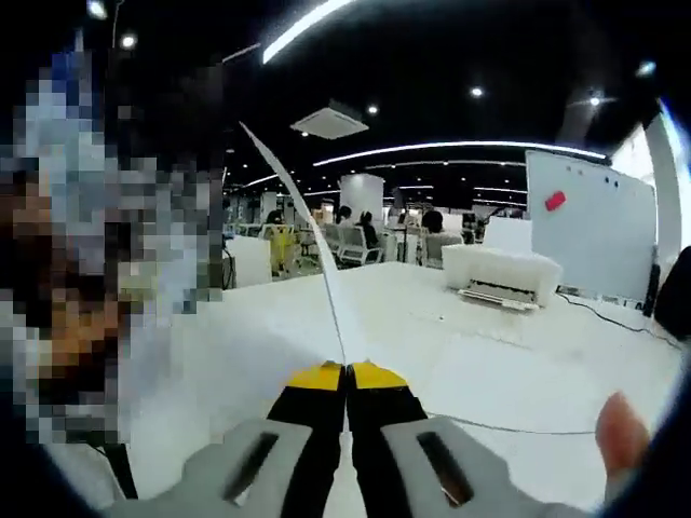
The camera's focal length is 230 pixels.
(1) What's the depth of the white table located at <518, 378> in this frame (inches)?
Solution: 9.2 inches
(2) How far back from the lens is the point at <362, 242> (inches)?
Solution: 129.2 inches
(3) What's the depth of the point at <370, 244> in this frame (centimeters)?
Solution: 337.5 centimeters
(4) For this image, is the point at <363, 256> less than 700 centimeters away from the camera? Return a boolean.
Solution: true
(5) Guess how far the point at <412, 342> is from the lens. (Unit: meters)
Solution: 0.378 meters
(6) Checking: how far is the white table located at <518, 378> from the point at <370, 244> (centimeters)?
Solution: 317.2 centimeters
